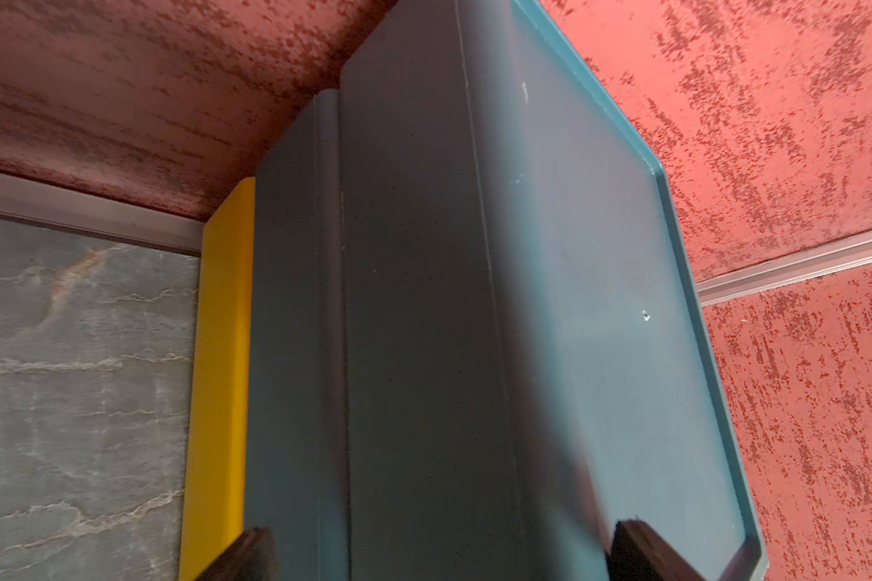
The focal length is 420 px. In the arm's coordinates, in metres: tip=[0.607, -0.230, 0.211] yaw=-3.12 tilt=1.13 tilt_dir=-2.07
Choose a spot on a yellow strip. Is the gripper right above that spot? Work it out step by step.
Yellow strip: at (216, 459)
Where the gripper would land: (443, 544)
Gap right in the picture ≈ -0.004 m
Gap up in the picture ≈ 0.028 m
Picture right, in the arm's axes = (cos(yaw), sin(yaw)) = (cos(-3.12), sin(-3.12)) = (-1.000, -0.022)
Picture up, in the arm's axes = (-sin(yaw), cos(yaw)) = (0.022, -1.000)
Move = gap right * picture right + gap up * picture up = -0.004 * (-1.000, -0.022) + 0.028 * (0.022, -1.000) = (0.005, -0.028) m
New position = tip + move = (0.607, -0.230) + (0.005, -0.028) = (0.612, -0.258) m
Distance to move = sqrt(0.005^2 + (-0.028)^2) = 0.028 m
Lined up (within 0.02 m)? 0.028 >= 0.02, so no
